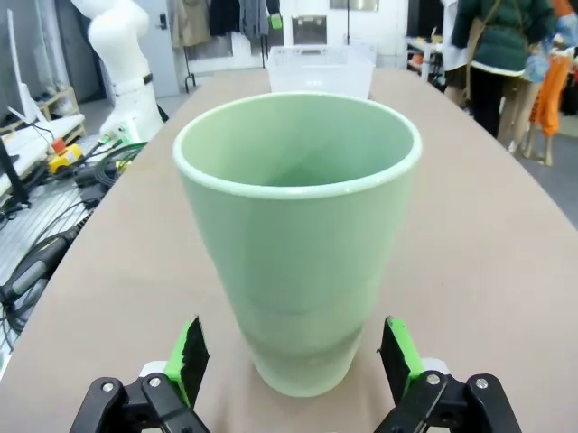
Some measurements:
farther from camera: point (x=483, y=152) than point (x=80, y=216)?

Nope

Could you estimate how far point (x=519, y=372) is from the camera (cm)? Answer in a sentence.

Along the camera's viewing axis, point (x=519, y=372) is 18.2 centimetres out.

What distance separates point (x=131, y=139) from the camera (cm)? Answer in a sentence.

Point (x=131, y=139) lies at roughly 77.8 centimetres from the camera.

